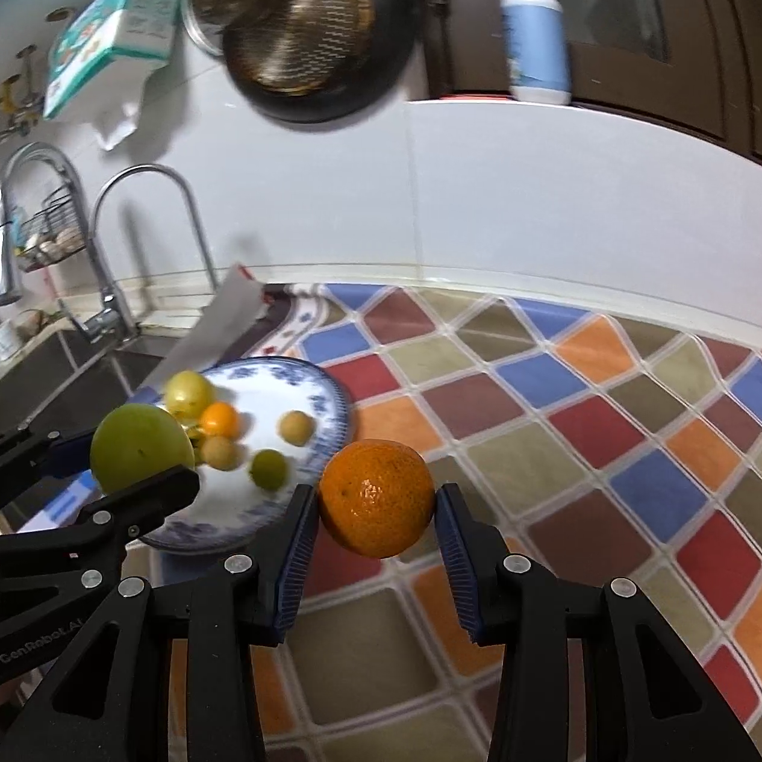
From the camera's view, which of right or left makes the statement 'the yellow-green fruit located at (138, 440) lies to the ___ of the small orange fruit located at (376, 488)' untrue?
right
If the yellow-green fruit located at (138, 440) rolls and bumps the small orange fruit located at (376, 488), does the small orange fruit located at (376, 488) get pushed right or left as the camera sees it?
right
